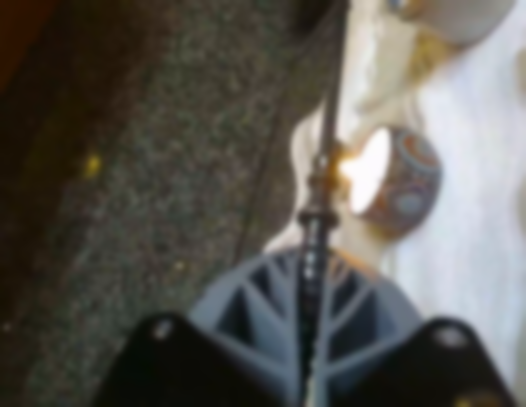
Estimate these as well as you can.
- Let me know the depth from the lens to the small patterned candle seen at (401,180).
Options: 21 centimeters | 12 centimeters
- 21 centimeters
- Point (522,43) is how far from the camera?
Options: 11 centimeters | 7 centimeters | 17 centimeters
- 17 centimeters
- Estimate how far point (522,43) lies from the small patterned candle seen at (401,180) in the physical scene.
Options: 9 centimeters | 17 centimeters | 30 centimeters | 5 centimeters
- 9 centimeters
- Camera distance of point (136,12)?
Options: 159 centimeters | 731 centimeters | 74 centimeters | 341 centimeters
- 74 centimeters
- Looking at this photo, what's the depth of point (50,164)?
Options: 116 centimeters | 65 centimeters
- 65 centimeters
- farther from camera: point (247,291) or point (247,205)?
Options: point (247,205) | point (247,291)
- point (247,205)
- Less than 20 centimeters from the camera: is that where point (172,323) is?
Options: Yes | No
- Yes
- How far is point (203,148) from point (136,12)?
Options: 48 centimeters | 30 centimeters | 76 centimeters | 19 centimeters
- 30 centimeters
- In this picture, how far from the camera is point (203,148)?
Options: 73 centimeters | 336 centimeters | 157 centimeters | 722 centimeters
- 73 centimeters
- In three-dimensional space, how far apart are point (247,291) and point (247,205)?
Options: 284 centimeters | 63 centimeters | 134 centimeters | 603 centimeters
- 63 centimeters
